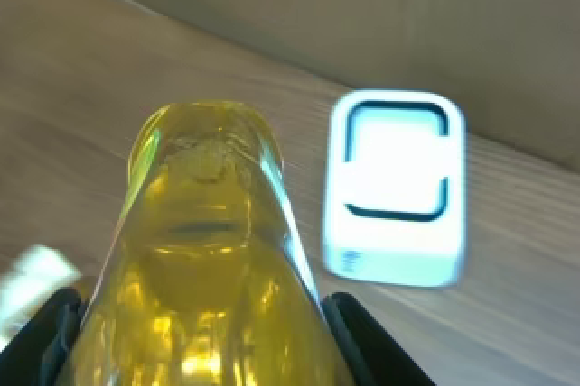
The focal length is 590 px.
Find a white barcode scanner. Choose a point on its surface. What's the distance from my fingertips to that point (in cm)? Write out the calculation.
Where the fingertips would meet: pixel (219, 322), depth ~ 9.5 cm
White barcode scanner: pixel (396, 166), depth ~ 40.2 cm
Forward = object depth - fingertip depth = 40.2 - 9.5 = 30.7 cm
Right of the fingertips ~ 12.1 cm
Down from the fingertips ~ 0.6 cm
Straight-line distance = sqrt(forward**2 + right**2 + down**2) = sqrt(30.7**2 + 12.1**2 + 0.6**2) = 33.0 cm
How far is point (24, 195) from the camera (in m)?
0.542
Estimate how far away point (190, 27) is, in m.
0.634
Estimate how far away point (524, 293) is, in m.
0.408
